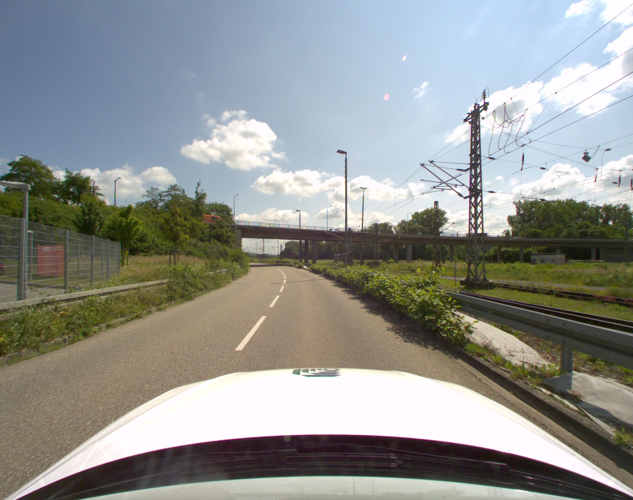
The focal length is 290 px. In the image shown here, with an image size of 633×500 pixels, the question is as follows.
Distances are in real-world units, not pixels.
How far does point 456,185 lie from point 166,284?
15605mm

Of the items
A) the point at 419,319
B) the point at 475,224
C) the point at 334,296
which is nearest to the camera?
the point at 419,319

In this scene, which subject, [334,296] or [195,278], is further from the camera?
[195,278]

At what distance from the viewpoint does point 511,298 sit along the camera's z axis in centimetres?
1315

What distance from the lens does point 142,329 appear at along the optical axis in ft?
21.4

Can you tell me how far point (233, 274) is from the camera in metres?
22.5

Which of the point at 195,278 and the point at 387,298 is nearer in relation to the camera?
the point at 387,298

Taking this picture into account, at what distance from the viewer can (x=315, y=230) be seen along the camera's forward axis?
217 ft

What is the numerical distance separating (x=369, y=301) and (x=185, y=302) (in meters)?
6.76

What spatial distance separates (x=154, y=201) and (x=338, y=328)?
2644 inches

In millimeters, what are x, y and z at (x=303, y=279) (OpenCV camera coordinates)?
(-983, 2148, 21289)

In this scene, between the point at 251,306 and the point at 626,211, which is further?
the point at 626,211

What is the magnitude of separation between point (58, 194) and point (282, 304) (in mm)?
58392

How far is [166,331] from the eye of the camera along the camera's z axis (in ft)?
20.7

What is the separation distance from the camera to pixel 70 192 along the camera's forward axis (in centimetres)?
4847

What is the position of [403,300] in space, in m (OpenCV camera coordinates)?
(1.91, 1.11, 6.45)

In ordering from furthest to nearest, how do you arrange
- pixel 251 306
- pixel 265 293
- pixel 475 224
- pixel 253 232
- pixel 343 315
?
pixel 253 232 > pixel 475 224 > pixel 265 293 > pixel 251 306 > pixel 343 315

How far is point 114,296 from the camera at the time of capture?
715 cm

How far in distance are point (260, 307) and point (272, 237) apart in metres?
56.0

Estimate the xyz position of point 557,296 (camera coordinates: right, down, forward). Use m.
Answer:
(11.64, 2.21, 14.22)

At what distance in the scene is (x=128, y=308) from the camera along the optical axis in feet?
25.0

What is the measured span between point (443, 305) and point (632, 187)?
29746 millimetres

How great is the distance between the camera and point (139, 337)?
579 centimetres
